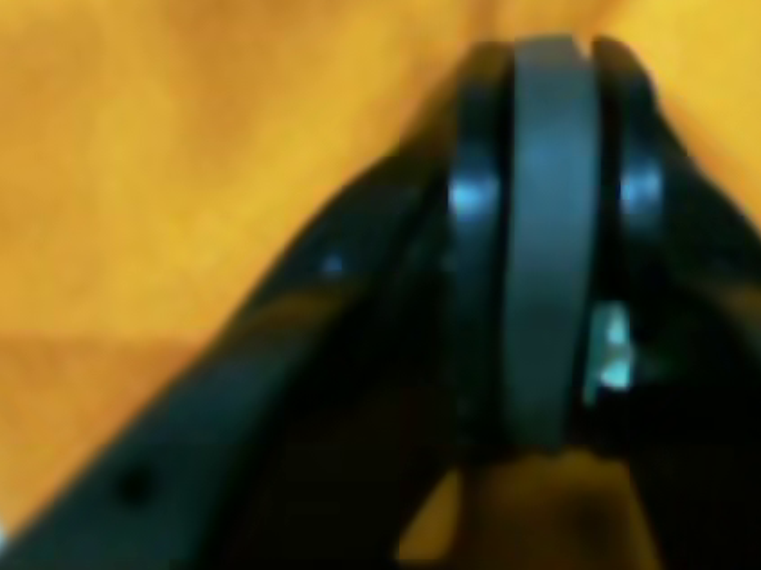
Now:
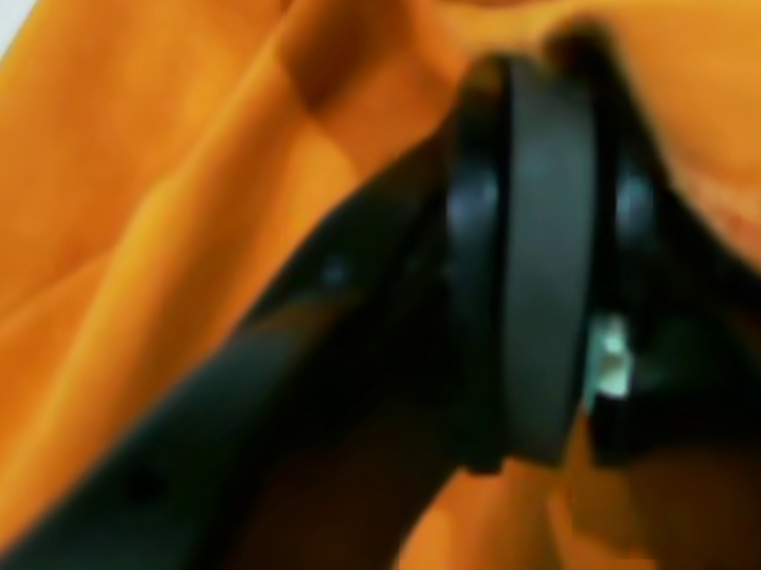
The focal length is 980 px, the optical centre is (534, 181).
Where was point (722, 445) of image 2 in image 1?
on the gripper
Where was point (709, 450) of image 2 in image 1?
on the gripper
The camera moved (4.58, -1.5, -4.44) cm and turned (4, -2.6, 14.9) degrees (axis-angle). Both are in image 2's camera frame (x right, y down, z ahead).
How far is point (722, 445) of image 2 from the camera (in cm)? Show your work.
Match in image 1: it moves with the camera, so can't triangulate
Depth by eye ≈ 7.8 cm
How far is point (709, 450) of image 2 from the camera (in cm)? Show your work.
Match in image 1: it moves with the camera, so can't triangulate
Depth by eye ≈ 8.0 cm
